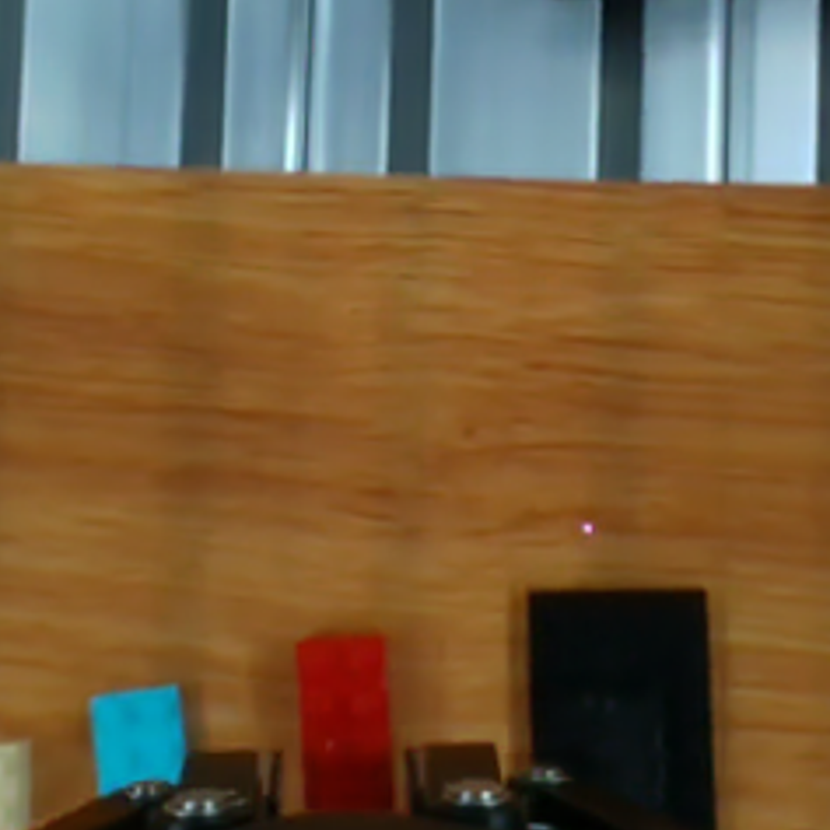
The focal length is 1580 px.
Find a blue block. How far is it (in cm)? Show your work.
Position in the image: (138, 716)
Edges: (97, 744), (184, 734)
Size in pixels = √((184 − 97)² + (744 − 734)²) = 88 px
Real size ≈ 1.6 cm
Depth = focal length × real size ÷ size in pixels = 1580 × 1.6 ÷ 88 = 28.7 cm
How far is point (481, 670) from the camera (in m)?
0.29
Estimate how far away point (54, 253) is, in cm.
30.3
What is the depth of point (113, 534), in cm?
29.7
